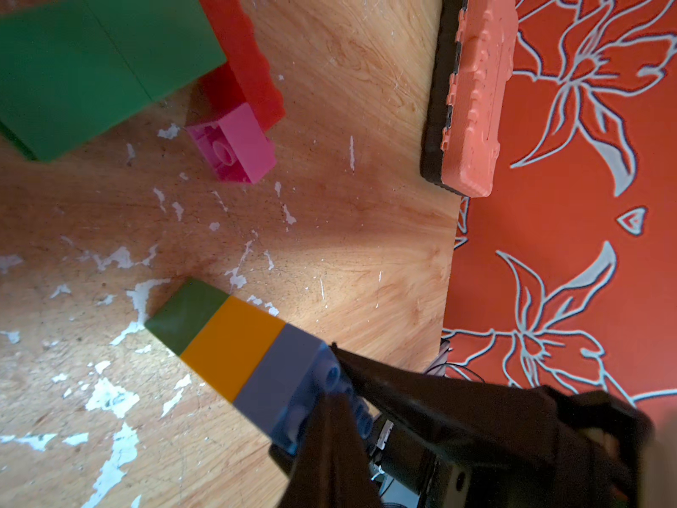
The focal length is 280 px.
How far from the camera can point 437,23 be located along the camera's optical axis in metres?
0.306

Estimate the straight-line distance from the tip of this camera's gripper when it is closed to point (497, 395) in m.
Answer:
0.057

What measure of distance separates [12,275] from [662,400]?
75.3 centimetres

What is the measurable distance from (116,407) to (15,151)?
10.4 centimetres

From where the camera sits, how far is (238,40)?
111 mm

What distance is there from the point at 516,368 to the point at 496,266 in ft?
0.627

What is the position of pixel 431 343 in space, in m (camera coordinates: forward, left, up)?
(0.504, -0.161, -0.145)

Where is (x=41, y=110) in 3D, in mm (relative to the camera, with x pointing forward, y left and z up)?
(72, 79, 36)

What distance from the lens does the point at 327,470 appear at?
0.067 meters

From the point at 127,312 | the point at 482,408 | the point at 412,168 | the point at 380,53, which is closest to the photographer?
the point at 482,408

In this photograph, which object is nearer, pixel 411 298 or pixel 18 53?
pixel 18 53

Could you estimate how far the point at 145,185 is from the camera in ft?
0.396

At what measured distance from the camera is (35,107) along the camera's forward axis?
0.071 m

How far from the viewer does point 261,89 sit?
12.3cm

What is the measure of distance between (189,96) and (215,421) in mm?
169

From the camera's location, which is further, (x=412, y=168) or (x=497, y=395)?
(x=412, y=168)

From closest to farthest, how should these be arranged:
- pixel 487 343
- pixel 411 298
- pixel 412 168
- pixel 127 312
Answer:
1. pixel 127 312
2. pixel 412 168
3. pixel 411 298
4. pixel 487 343

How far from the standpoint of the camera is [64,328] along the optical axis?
0.355ft

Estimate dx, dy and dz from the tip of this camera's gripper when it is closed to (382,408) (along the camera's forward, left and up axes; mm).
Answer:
(22, -21, -11)

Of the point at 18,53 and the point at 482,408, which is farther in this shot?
the point at 482,408

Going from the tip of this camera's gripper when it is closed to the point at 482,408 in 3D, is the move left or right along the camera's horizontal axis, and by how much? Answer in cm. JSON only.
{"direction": "right", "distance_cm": 5.1}

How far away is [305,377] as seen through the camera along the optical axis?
0.092 metres

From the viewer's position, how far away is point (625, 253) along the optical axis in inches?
18.97

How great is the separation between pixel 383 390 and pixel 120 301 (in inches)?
4.57

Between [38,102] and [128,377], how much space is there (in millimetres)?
109

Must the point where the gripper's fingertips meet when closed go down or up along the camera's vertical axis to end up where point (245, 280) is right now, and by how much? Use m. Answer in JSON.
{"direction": "up", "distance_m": 0.033}

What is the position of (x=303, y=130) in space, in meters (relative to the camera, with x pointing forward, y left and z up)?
(0.186, 0.023, 0.077)
